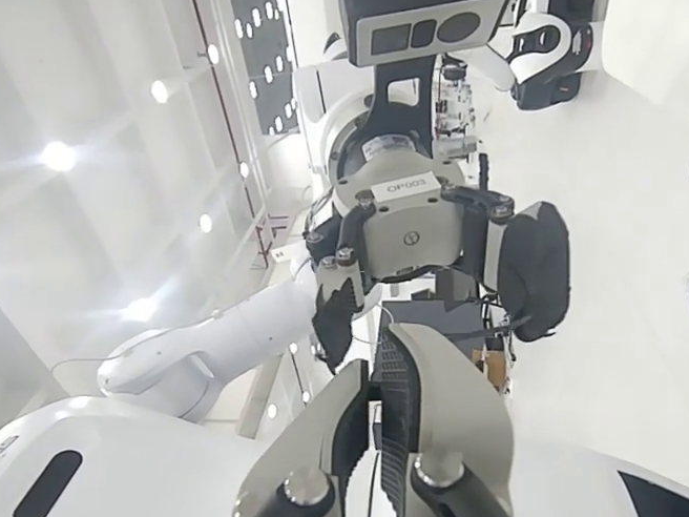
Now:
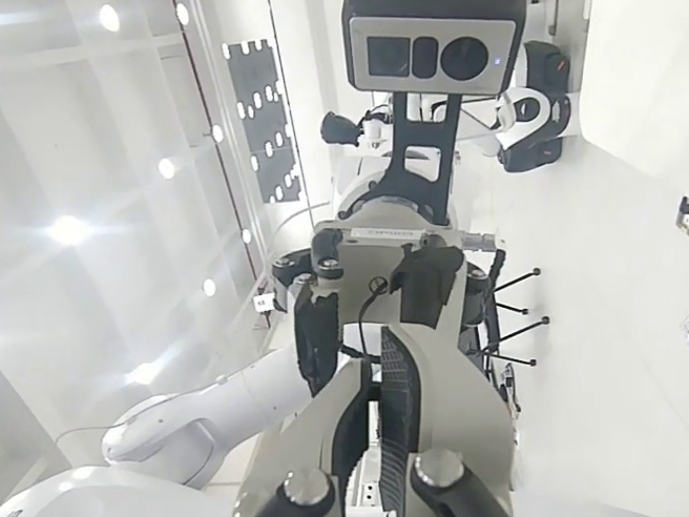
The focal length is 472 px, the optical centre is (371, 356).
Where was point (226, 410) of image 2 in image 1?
[223, 343]
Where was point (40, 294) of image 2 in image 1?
[31, 224]
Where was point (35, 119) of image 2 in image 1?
[15, 29]
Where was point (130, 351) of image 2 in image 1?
[125, 286]
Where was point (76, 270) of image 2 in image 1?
[67, 200]
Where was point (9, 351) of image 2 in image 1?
[3, 282]
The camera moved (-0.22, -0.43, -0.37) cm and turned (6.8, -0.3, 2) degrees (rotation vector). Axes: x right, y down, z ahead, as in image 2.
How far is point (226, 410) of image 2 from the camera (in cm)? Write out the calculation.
In image 1: (223, 343)
Lens distortion: small
With the camera's turn undone = (223, 343) rotated by (-6.8, 0.3, -2) degrees = (226, 404)
Parallax in y = 404 − 410 = -6 px, too small to triangulate
Depth by eye ≈ 57.8 cm
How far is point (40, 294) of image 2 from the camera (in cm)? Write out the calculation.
In image 1: (31, 224)
Lens distortion: small
With the camera's turn undone = (31, 224) rotated by (-6.8, 0.3, -2) degrees = (39, 295)
Parallax in x = 39 − 40 = -1 px, too small to triangulate
Depth by eye ≈ 470.1 cm
